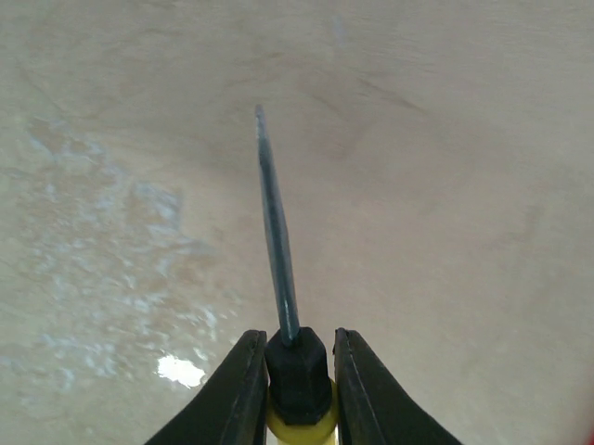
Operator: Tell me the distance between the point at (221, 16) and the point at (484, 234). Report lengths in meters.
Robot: 0.140
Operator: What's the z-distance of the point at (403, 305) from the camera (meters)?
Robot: 0.157
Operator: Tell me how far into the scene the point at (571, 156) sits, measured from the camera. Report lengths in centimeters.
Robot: 14.8
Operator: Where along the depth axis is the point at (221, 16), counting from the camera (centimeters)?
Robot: 14.4
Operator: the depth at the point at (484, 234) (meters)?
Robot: 0.153
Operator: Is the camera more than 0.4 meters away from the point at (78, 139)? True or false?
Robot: False.
